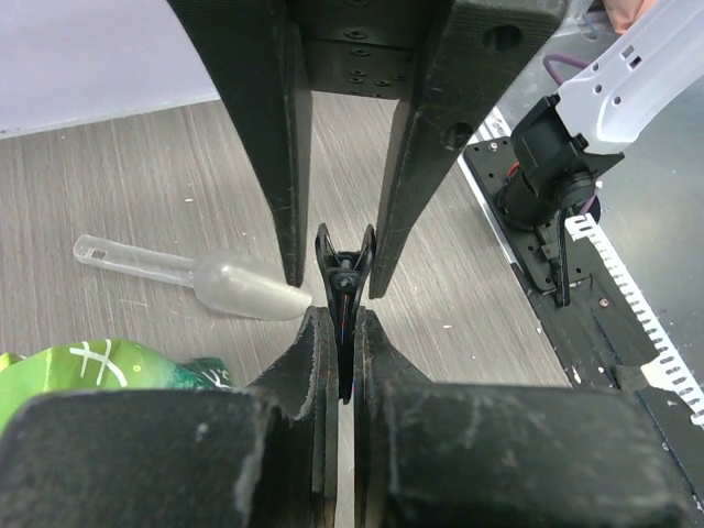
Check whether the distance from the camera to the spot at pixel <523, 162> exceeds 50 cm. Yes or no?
No.
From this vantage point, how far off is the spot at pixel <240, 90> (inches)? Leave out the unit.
4.4
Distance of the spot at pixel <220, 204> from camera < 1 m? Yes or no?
Yes.
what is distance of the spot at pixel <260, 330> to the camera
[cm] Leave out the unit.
42.1
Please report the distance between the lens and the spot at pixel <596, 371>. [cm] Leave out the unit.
43.4
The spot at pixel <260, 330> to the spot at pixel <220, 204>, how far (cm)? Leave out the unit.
15.1
